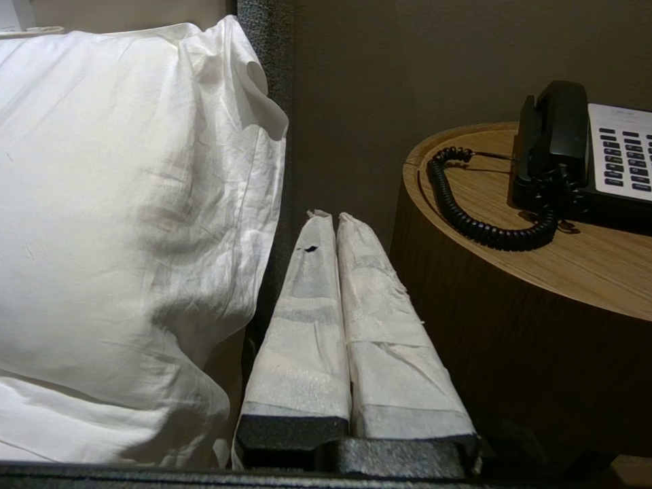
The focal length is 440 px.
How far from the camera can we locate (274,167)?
0.429 meters

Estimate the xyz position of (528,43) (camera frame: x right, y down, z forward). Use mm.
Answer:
(288, -287, 653)

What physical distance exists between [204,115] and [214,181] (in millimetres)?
63

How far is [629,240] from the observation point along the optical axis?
1.349 feet

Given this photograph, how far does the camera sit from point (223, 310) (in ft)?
1.124

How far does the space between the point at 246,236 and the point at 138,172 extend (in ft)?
0.391

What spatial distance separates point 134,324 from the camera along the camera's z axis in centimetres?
26.1

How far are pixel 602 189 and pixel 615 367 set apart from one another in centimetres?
16.4

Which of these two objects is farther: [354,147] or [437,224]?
[354,147]

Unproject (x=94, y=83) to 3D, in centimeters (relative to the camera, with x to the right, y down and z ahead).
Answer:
(-19.7, -13.7, 36.2)

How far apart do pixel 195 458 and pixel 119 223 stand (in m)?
0.177

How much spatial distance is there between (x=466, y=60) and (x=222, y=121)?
422 mm

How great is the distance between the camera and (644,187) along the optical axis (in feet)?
1.371

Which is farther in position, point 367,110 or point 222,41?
point 367,110

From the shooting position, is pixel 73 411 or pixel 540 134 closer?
pixel 73 411

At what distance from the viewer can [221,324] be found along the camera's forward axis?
0.352 meters

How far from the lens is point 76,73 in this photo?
0.370 m

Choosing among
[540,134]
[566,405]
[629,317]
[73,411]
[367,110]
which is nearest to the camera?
[73,411]

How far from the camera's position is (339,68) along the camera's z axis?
673mm

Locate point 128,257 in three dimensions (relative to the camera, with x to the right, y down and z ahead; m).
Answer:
(-0.129, 0.008, 0.277)

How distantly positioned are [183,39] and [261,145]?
137 millimetres

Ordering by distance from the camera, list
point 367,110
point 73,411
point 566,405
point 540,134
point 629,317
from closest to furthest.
point 73,411 → point 629,317 → point 566,405 → point 540,134 → point 367,110

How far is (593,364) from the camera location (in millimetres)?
350
